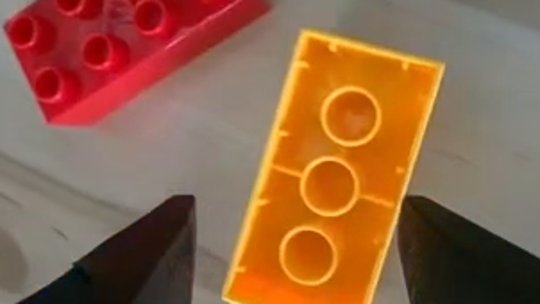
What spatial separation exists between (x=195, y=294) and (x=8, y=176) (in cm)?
7.0

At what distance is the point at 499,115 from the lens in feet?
0.455

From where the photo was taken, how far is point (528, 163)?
137 mm

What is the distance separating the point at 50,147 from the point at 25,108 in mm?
15

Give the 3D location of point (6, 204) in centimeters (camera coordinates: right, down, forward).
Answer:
(-8.1, 1.6, 17.6)

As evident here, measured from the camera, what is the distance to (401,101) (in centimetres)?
12.5

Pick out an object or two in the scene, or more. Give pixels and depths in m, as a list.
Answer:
- red block (135,11): 0.138 m
- orange block (331,192): 0.131 m

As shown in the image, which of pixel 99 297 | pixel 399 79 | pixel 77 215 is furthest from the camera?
pixel 77 215

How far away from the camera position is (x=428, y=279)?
0.095 metres

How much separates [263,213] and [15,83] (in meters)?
0.093

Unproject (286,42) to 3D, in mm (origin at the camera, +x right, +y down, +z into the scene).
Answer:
(4, -29, 152)

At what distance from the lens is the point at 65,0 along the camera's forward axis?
14.4cm

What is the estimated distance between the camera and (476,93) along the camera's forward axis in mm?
140

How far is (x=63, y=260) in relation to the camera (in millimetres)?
170

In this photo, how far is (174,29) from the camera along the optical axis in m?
0.139

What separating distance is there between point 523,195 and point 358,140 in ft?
0.142

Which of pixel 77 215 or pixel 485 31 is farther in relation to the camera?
pixel 77 215

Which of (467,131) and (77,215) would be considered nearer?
(467,131)
